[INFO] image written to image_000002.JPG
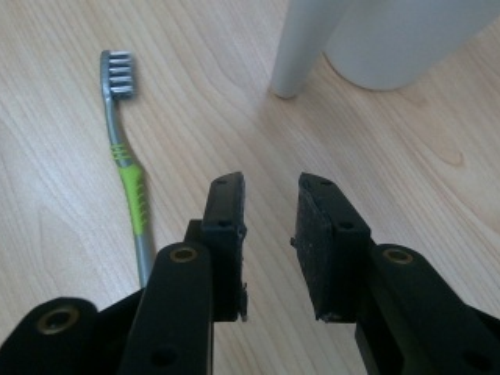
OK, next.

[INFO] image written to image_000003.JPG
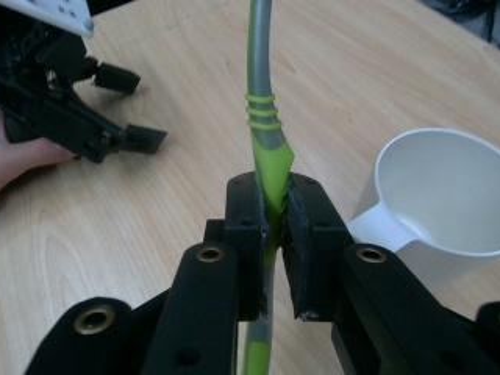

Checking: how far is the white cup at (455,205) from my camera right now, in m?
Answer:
0.218 meters.
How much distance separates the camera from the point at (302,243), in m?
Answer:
0.080 meters.
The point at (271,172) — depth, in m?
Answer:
0.095 meters.
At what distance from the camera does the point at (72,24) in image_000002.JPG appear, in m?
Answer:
0.196 meters.
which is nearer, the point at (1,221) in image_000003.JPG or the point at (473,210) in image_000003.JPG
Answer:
The point at (473,210) in image_000003.JPG.
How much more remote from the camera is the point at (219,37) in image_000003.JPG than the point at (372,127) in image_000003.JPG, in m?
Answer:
0.079 meters.
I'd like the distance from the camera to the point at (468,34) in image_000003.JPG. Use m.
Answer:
0.384 meters.
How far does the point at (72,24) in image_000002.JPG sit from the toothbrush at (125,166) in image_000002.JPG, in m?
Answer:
0.096 meters.
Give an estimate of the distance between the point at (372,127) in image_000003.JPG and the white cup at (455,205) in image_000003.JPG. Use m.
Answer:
0.124 meters.
